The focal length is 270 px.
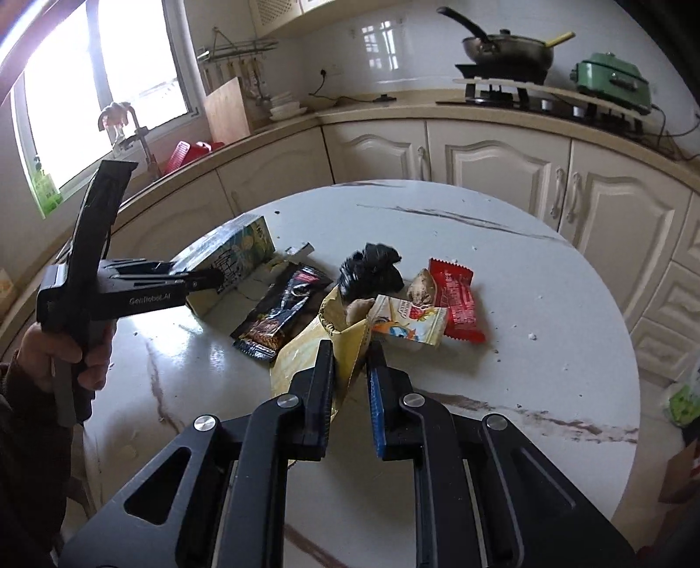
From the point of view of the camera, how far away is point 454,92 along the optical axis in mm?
875

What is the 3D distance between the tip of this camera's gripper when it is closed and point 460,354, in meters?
0.081

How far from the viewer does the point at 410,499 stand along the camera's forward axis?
101mm

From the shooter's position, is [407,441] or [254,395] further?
[254,395]

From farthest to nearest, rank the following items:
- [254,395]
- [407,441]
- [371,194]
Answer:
[371,194] → [254,395] → [407,441]

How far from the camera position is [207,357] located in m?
0.202

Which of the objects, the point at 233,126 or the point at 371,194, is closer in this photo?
the point at 371,194

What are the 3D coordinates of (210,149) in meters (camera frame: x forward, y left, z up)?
(0.767, 0.478, 0.461)

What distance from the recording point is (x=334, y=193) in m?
0.406

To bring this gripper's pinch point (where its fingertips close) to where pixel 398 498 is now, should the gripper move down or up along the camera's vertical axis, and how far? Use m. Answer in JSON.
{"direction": "down", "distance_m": 0.075}

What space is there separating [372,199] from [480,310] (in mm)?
235

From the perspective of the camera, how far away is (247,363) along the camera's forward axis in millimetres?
191

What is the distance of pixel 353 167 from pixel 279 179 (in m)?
0.265

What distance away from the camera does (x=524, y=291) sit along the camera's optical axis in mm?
187

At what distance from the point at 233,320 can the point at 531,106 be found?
847 millimetres

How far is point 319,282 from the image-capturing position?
0.733ft

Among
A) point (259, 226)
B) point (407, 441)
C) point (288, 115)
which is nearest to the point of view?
point (407, 441)

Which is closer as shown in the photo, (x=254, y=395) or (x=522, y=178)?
(x=254, y=395)

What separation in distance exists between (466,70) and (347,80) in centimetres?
85.6

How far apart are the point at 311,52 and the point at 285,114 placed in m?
0.532

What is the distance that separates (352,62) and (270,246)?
1.374 metres

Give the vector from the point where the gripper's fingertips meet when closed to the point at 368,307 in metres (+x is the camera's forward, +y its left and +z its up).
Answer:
(0.034, -0.011, 0.021)

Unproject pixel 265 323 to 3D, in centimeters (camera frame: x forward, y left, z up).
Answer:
(20.2, 6.5, -3.3)

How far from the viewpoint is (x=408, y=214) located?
31.3 centimetres

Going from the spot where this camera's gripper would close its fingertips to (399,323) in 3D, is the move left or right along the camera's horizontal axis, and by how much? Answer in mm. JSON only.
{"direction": "right", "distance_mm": 29}

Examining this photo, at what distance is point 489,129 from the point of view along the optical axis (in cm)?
53.7

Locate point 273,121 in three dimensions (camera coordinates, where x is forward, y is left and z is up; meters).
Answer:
(1.147, 0.377, 0.808)
